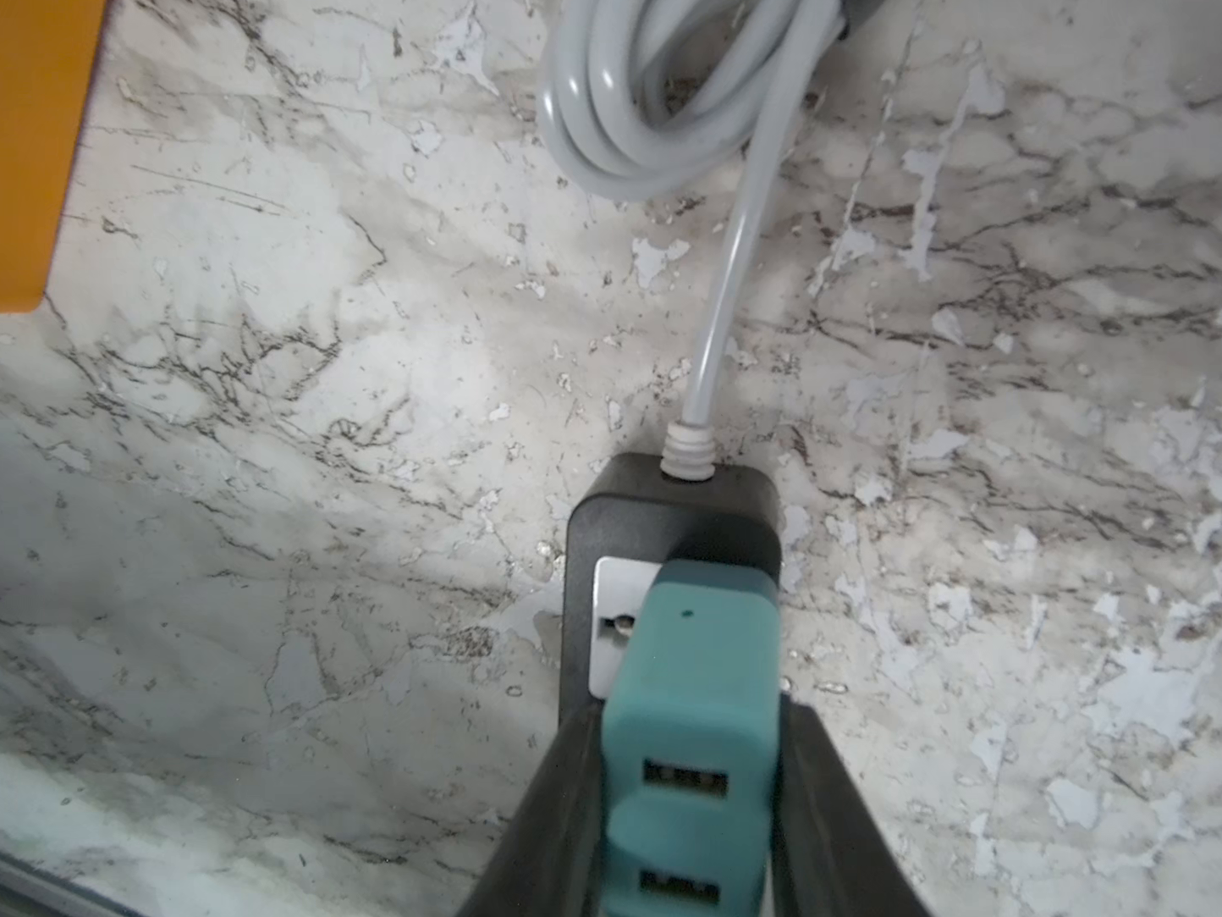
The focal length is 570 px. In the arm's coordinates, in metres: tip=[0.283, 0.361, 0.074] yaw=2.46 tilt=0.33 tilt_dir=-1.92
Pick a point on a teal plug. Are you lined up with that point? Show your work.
Teal plug: at (693, 709)
Spot straight below the gripper: (701, 577)
Error right in the image ≈ 0.004 m
Error up in the image ≈ 0.016 m (as if seen from straight overhead; perspective puts the point's pixel below the landing spot)
Image right, in the arm's axes = (cos(yaw), sin(yaw)) = (cos(2.46), sin(2.46)) = (-0.777, 0.630)
Image up, in the arm's axes = (-sin(yaw), cos(yaw)) = (-0.630, -0.777)
Move = error right × image right + error up × image up = 0.004 × (-0.777, 0.630) + 0.016 × (-0.630, -0.777) = (-0.013, -0.010) m
New position = tip + move = (0.283, 0.361) + (-0.013, -0.010) = (0.270, 0.351) m
Length of the move = √((-0.013)² + (-0.010)²) = 0.016 m
Lined up (within 0.02 m)? 0.016 < 0.02, so yes
